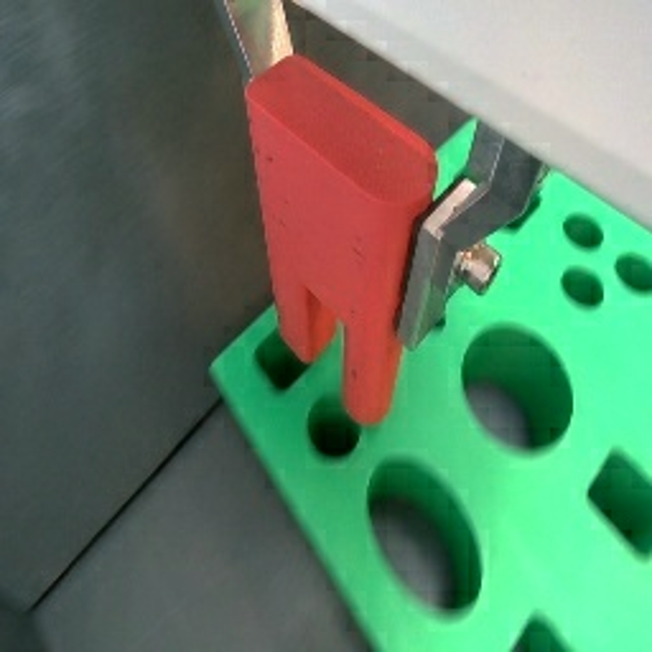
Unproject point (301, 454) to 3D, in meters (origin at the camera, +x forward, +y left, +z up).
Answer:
(0.188, 0.008, -0.044)

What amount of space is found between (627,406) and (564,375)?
28mm

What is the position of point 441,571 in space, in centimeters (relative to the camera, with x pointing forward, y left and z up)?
(20.7, -6.4, -9.5)

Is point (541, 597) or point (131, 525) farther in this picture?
point (131, 525)

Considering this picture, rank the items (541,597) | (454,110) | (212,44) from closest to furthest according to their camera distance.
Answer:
1. (541,597)
2. (212,44)
3. (454,110)

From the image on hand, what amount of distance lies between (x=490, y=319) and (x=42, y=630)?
26.7cm

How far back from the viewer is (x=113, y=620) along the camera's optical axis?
0.209m

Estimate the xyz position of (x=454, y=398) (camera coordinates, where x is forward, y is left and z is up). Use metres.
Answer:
(0.194, -0.066, -0.026)

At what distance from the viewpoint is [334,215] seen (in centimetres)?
12.0

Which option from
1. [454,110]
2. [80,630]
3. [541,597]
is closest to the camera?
[541,597]

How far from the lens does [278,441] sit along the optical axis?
191 mm

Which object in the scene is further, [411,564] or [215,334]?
[215,334]

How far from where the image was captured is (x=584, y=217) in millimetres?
235

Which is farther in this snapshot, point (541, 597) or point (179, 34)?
point (179, 34)

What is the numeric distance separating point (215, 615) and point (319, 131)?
18.8cm

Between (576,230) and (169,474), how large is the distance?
0.273 meters

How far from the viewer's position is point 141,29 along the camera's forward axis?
214mm

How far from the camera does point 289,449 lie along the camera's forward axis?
189mm

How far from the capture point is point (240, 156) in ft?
0.804

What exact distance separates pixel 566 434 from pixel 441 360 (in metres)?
0.061

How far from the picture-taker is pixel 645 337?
200mm

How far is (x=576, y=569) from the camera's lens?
6.31 inches

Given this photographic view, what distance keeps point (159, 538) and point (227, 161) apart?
6.69 inches
